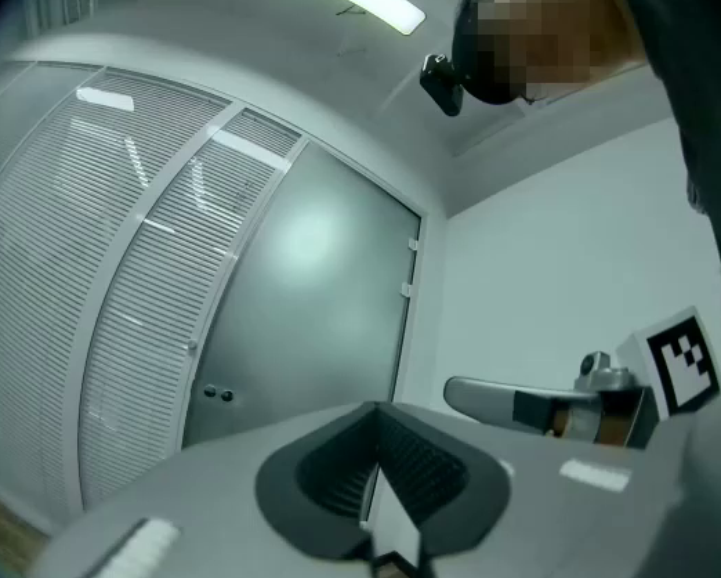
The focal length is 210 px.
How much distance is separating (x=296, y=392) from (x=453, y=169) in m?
2.092

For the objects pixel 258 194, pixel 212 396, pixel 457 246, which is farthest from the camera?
pixel 457 246

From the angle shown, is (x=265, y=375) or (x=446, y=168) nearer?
(x=265, y=375)

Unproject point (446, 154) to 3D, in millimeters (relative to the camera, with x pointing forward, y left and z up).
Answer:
(1703, -788, 1295)

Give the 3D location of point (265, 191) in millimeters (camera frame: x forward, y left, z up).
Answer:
(842, 414, 425)

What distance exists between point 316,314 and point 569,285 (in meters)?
1.028

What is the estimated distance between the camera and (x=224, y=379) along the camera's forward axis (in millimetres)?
626

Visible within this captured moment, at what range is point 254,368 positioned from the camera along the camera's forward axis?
682 mm

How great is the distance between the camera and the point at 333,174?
40.50 inches

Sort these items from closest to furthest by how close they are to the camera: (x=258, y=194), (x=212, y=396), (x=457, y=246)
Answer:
(x=212, y=396), (x=258, y=194), (x=457, y=246)

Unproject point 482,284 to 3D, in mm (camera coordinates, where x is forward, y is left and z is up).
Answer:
(975, -632, 32)

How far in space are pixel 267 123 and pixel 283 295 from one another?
90.8 centimetres

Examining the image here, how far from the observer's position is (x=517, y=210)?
920mm

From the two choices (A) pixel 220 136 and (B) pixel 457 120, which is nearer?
(A) pixel 220 136

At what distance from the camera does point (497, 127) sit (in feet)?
4.694

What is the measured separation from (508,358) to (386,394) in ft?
1.884

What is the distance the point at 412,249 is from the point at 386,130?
3.132 feet

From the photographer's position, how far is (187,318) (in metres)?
0.621

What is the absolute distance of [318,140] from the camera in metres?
1.020

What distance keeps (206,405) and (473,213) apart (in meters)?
1.665

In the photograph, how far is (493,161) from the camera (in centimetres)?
141.2

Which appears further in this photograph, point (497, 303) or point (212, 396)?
point (497, 303)

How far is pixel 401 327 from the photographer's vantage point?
102.2 cm
